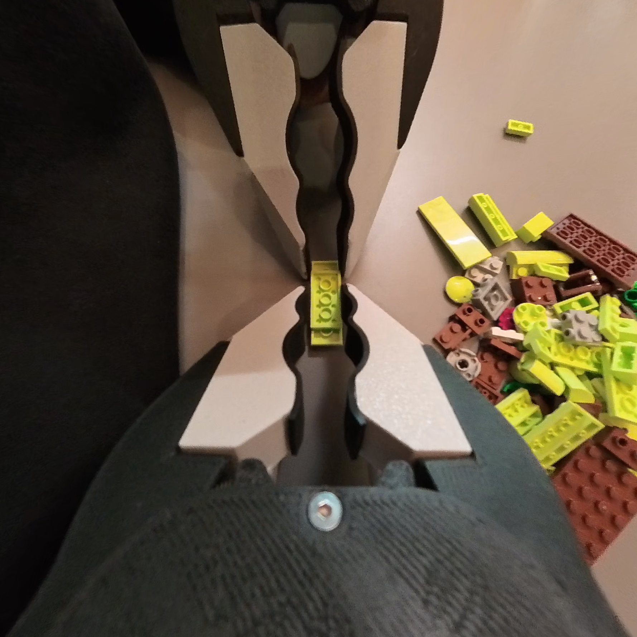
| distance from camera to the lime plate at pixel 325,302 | 14.8 cm |
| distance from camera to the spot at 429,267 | 16.3 cm |
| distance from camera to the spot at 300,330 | 10.7 cm |
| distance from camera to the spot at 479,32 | 21.2 cm |
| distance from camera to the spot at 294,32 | 11.4 cm |
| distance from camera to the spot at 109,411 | 11.5 cm |
